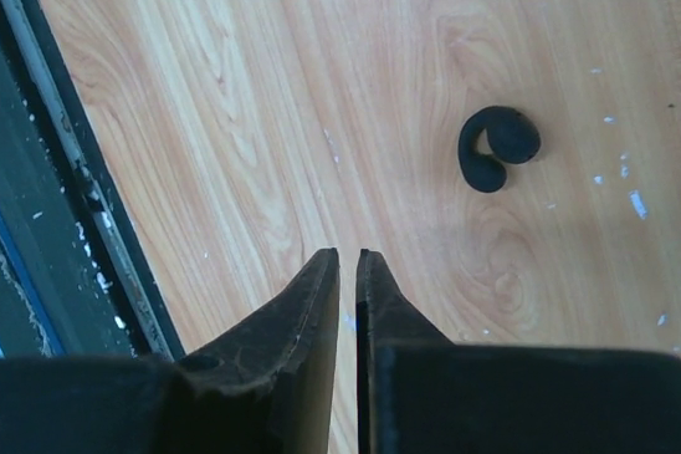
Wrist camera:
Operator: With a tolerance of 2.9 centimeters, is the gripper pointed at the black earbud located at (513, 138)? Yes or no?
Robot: no
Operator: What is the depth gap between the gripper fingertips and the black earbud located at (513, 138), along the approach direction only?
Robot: 3.3 centimeters
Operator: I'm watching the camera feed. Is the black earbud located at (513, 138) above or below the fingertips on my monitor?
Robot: above
